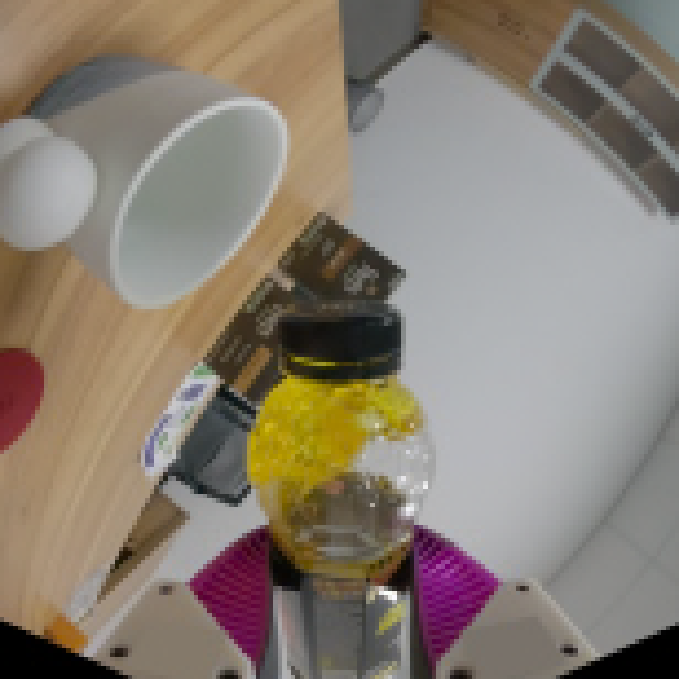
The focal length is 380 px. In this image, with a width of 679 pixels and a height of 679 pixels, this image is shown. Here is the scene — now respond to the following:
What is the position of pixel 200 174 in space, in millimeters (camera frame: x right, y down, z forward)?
(-64, -78, 159)

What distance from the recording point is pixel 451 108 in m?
1.752

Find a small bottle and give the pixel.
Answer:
(341, 473)

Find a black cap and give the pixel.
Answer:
[341, 341]

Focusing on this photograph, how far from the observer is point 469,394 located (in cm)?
174.1

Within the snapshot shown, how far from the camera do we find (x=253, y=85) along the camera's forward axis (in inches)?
8.51

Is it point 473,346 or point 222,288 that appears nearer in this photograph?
point 222,288

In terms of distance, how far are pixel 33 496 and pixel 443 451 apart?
1.737 meters

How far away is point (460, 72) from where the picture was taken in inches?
68.72

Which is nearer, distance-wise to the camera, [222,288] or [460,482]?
[222,288]

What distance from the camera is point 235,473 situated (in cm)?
128.6

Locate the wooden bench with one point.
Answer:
[6, 24]

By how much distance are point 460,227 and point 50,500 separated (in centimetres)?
185.1

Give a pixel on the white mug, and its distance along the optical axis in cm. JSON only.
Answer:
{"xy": [156, 182], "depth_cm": 15.7}

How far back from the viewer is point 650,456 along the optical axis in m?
1.651

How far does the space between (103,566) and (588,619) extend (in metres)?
2.059

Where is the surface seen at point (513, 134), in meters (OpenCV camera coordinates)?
(0.934, -1.155, 1.731)

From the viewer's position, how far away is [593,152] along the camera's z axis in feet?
5.443

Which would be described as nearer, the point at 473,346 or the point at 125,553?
the point at 125,553

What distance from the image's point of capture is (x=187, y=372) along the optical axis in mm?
478

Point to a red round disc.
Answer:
(6, 399)

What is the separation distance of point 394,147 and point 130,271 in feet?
6.342
